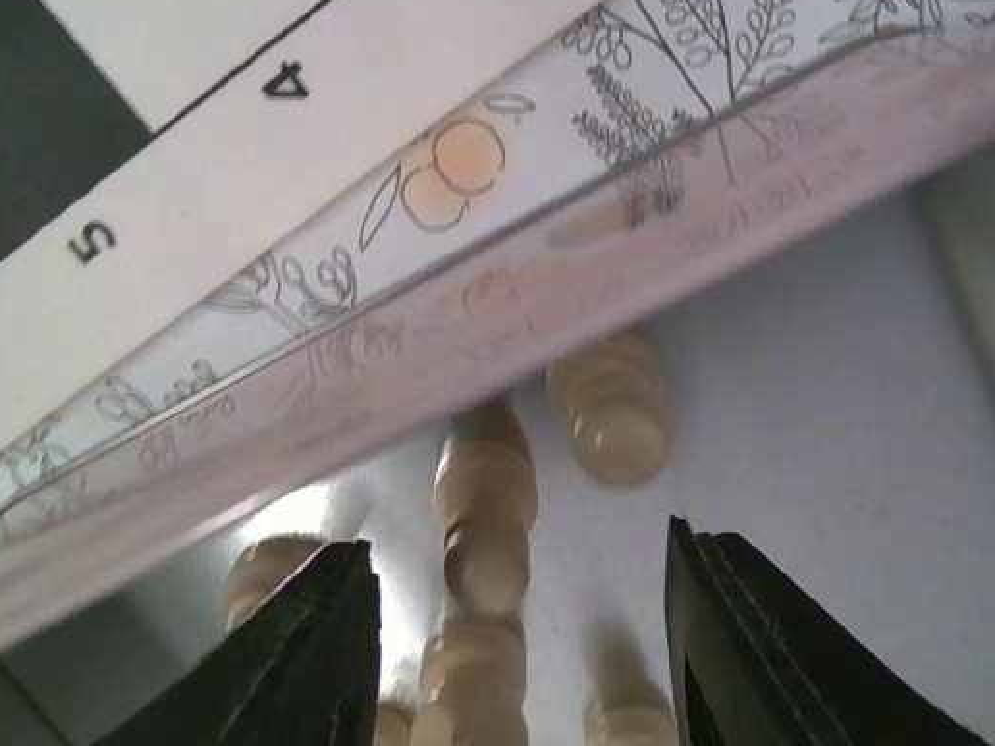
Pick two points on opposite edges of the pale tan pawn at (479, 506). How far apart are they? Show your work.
Physical span ≈ 1.4 cm
Edges: (434, 506), (537, 506)
Apparent span = 537 − 434 = 103 px
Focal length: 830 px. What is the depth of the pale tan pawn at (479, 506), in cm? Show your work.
Depth = focal length × physical span ÷ apparent span = 830 × 1.4 ÷ 103 = 11.3 cm
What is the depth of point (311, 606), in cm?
7.4
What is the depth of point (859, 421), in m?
0.127
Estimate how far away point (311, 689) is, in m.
0.070
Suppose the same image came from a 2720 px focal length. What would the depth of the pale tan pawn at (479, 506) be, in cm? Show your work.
Depth = focal length × physical span ÷ apparent span = 2720 × 1.4 ÷ 103 = 37.0 cm
